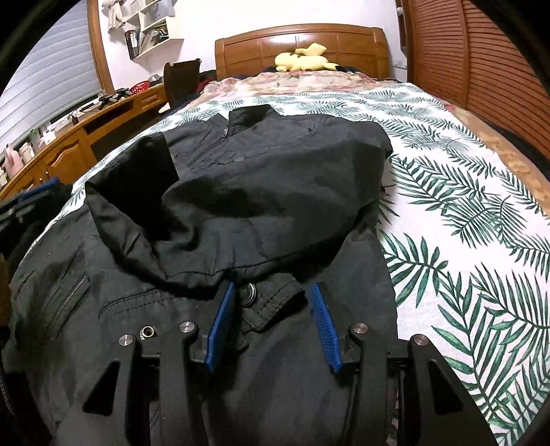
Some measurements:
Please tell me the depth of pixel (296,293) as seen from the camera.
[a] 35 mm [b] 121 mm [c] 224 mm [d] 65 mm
b
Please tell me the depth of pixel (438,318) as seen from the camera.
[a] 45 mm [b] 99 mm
b
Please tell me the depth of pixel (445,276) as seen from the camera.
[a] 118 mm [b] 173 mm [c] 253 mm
a
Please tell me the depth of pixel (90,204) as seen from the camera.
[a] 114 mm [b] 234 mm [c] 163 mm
a
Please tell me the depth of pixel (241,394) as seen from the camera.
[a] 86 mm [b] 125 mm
a
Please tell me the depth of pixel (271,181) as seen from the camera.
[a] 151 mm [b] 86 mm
a
